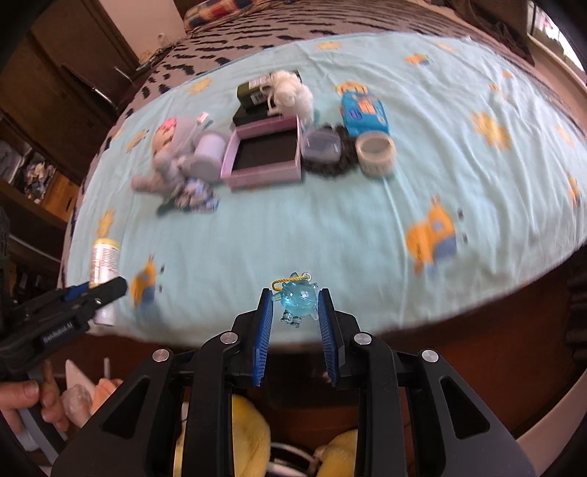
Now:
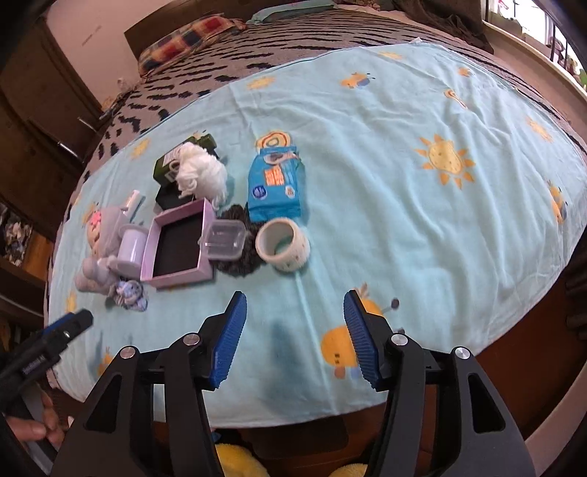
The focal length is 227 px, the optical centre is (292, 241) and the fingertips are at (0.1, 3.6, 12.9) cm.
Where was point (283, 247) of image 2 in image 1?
[380, 155]
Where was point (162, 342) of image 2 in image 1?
[235, 241]
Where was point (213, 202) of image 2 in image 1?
[301, 122]
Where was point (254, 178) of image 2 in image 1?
[349, 105]
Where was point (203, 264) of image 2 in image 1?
[298, 163]
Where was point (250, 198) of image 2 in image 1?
[348, 118]
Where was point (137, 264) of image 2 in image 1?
[217, 162]
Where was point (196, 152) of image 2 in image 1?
[292, 78]
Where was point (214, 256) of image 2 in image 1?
[313, 156]
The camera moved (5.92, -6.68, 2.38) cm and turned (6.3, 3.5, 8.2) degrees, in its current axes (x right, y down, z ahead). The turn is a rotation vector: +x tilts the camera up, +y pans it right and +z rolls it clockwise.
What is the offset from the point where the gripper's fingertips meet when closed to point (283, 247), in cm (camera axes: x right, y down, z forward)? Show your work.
In image 1: (380, 155)
Lens distortion: too large to triangulate
Depth by eye ≈ 16.9 cm
Right of the camera = (x - centre x) * depth / focal length = (283 - 292) * 16.9 / 227 = -0.7 cm
Down from the camera = (y - centre y) * depth / focal length = (247 - 241) * 16.9 / 227 = 0.4 cm
Offset = (right, down, depth) - fingertips = (-0.7, 0.4, 16.9) - (0.1, 3.6, 12.9) = (-0.8, -3.2, 4.0) cm
Is that point where the fingertips would close? no
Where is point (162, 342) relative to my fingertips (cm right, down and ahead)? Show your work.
In image 1: (235, 241)
Lens distortion: too large to triangulate
Depth by eye ≈ 17.2 cm
Right of the camera ≈ -12.2 cm
Down from the camera ≈ 9.5 cm
Offset = (right, down, depth) - fingertips = (-12.2, 9.5, 17.2) - (0.1, 3.6, 12.9) = (-12.3, 5.9, 4.3) cm
Is that point where the fingertips would close? no
